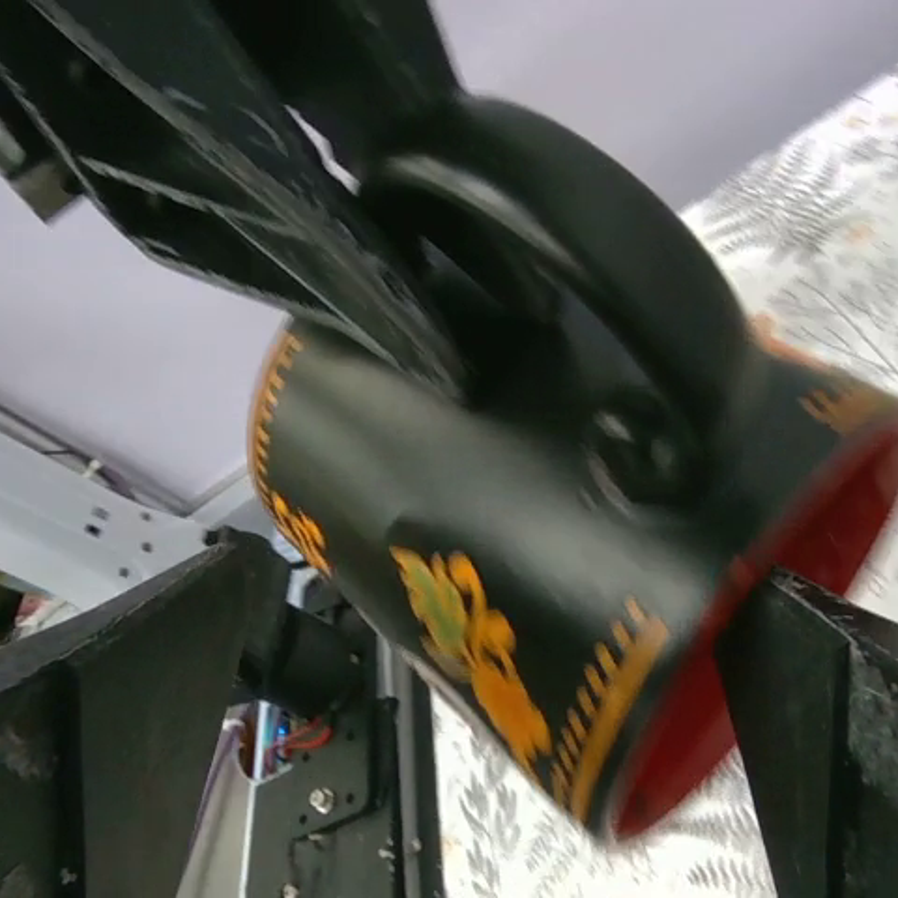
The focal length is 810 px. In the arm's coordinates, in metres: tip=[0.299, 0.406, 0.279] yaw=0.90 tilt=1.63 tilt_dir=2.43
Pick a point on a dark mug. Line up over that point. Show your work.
Dark mug: at (545, 522)
Where the gripper would land: (474, 557)
Error right in the image ≈ 0.019 m
Error up in the image ≈ -0.006 m (measured in the arm's xy plane; from this camera angle, the point appears above the landing spot)
Image right, in the arm's axes = (cos(yaw), sin(yaw)) = (cos(0.90), sin(0.90)) = (0.622, 0.783)
Image up, in the arm's axes = (-sin(yaw), cos(yaw)) = (-0.783, 0.622)
Move = error right × image right + error up × image up = 0.019 × (0.622, 0.783) + (-0.006) × (-0.783, 0.622) = (0.017, 0.011) m
Goal = tip + move = (0.299, 0.406) + (0.017, 0.011) = (0.316, 0.417) m
Length of the move = √(0.017² + 0.011²) = 0.02025 m
Already lined up (within 0.02 m)? 0.02025 ≥ 0.02, so no
